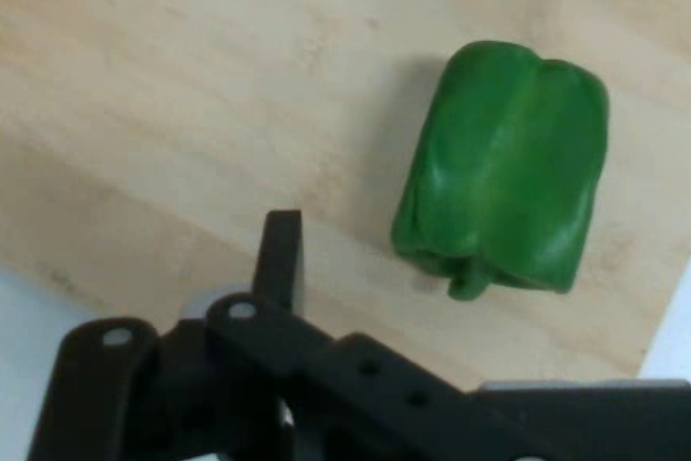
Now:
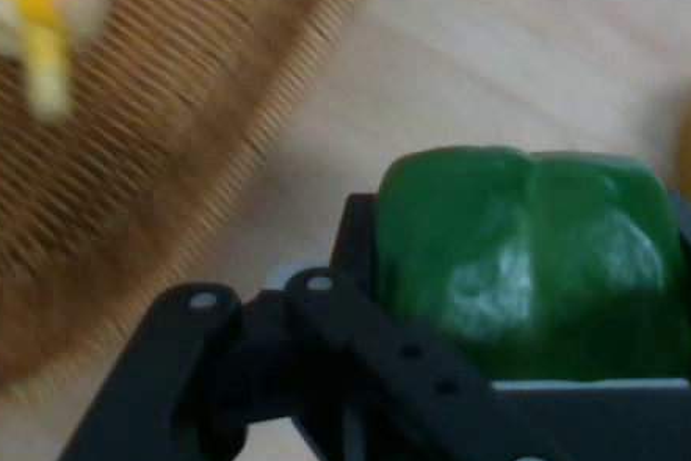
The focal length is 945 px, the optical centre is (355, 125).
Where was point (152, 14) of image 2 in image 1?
out of view
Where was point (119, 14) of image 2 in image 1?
out of view
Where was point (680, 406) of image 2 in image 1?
on the gripper
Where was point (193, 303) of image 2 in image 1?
on the gripper
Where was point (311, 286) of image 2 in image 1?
on the gripper
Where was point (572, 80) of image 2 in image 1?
out of view
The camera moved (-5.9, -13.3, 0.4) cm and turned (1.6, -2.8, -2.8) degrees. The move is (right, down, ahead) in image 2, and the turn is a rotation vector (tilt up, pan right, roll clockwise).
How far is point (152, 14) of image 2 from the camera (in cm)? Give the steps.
Match in image 1: out of view, so can't triangulate
Depth ≈ 40.0 cm
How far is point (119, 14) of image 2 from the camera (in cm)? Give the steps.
Match in image 1: out of view, so can't triangulate
Depth ≈ 40.0 cm
